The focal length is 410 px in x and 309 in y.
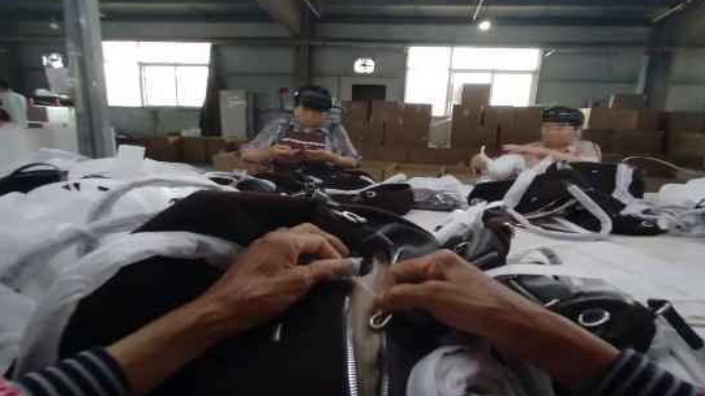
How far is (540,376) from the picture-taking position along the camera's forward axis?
0.941 feet

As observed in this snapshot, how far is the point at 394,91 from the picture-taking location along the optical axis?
5904 millimetres

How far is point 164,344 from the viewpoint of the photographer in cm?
24.9

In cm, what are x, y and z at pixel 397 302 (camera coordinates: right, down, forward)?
(3.4, 10.1, 30.5)

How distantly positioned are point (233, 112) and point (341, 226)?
713.2 centimetres

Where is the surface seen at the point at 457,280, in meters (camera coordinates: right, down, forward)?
(0.075, 0.076, 0.291)

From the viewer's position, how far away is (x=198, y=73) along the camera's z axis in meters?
7.82

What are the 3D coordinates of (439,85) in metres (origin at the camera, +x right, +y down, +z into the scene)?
(1.339, -2.314, 6.054)

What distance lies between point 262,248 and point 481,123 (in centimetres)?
595.1

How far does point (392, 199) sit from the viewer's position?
44.90 inches

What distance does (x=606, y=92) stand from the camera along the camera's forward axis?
643.7 cm

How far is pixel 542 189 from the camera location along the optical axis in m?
1.21

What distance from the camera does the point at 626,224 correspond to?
3.393 ft

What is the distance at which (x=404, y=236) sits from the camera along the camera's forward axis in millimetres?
460
